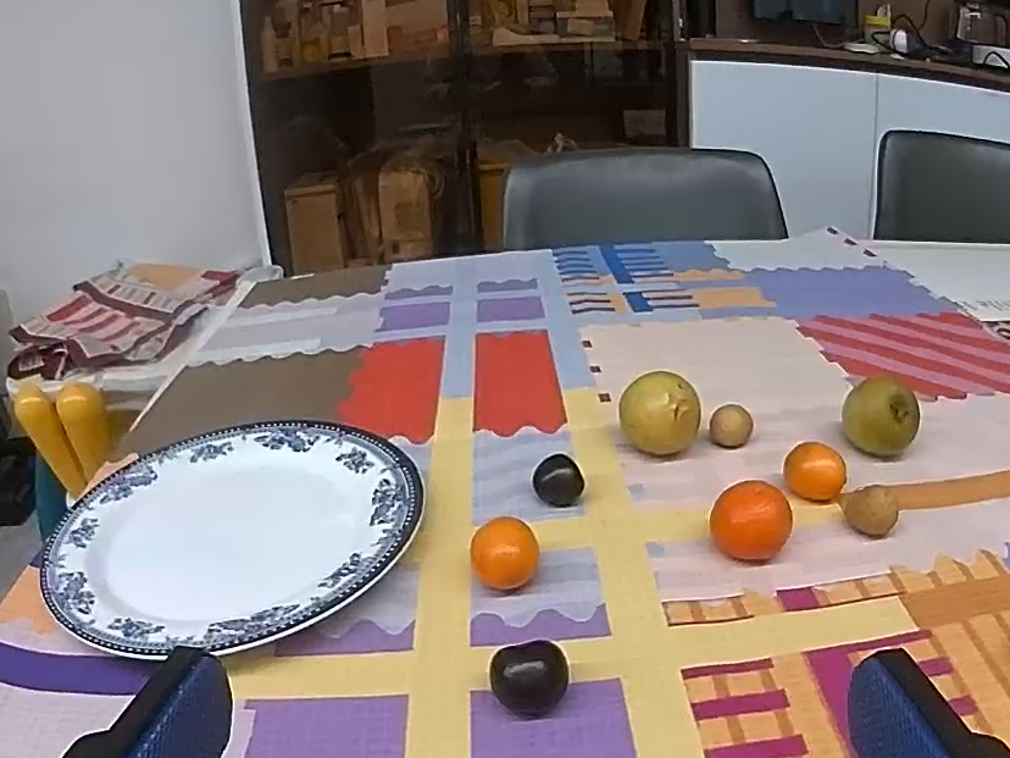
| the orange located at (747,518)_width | 4.0 centimetres |
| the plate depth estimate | 37.5 centimetres |
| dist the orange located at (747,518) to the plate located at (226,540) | 26.7 centimetres |
